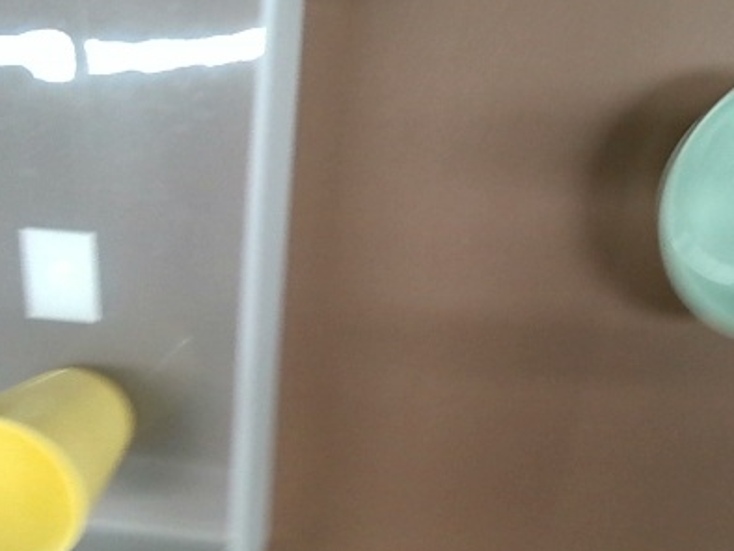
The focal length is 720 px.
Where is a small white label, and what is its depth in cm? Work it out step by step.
Location: (62, 272)
Edges: (60, 229), (60, 321)
Apparent span = 321 - 229 = 92 px
Real span ≈ 4.7 cm
Depth = focal length * real span / apparent span = 720 * 4.7 / 92 = 36.8 cm
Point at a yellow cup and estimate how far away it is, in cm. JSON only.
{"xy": [0, 488], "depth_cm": 33.2}
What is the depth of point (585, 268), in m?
0.36
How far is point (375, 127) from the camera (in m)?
0.34
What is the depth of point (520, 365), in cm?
37.7
